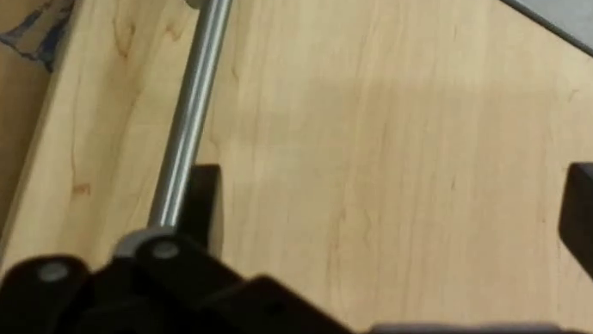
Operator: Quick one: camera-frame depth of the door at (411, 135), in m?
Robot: I'd estimate 0.332 m.
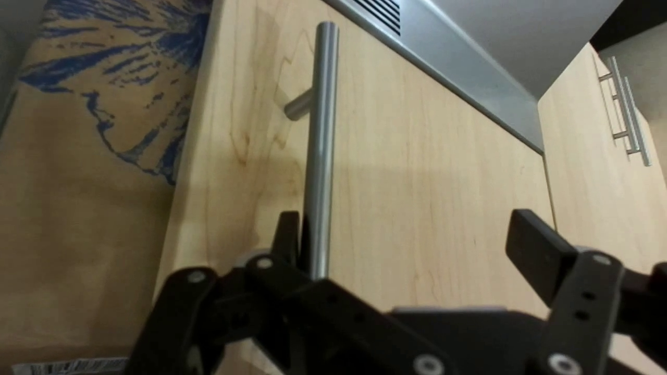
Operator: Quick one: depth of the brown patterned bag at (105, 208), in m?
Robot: I'd estimate 0.150 m.
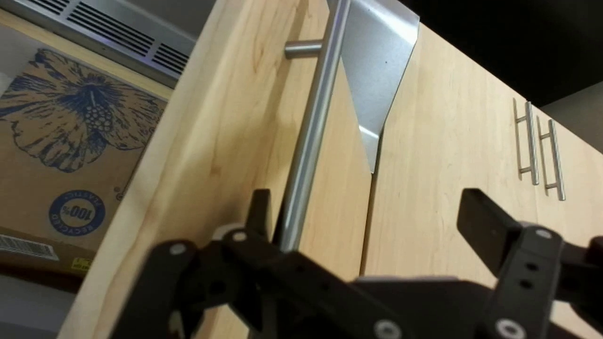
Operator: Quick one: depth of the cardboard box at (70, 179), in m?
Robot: I'd estimate 0.347 m.
